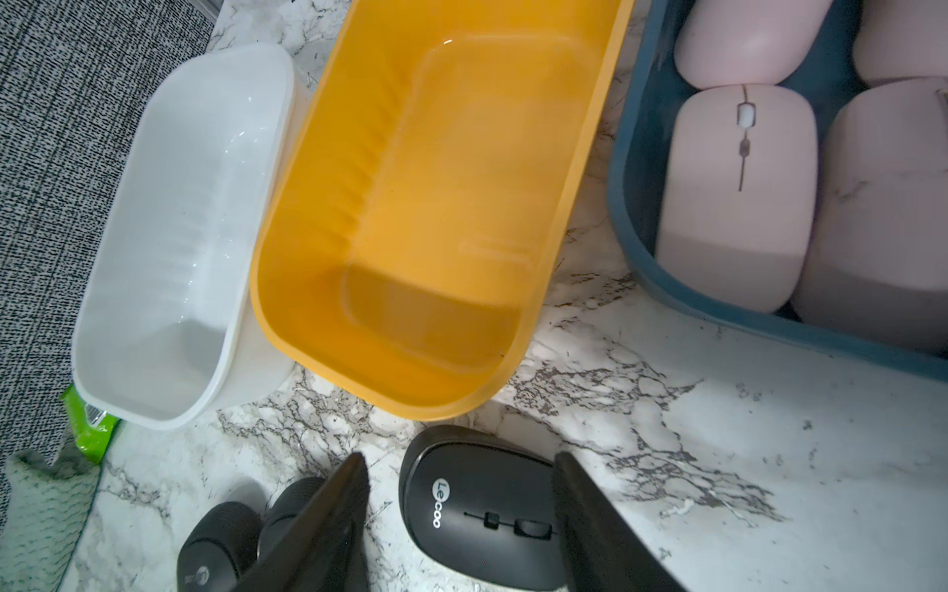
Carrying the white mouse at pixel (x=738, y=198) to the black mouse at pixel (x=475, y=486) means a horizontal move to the left in the frame.
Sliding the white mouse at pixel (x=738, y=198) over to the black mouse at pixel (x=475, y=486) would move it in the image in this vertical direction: down.
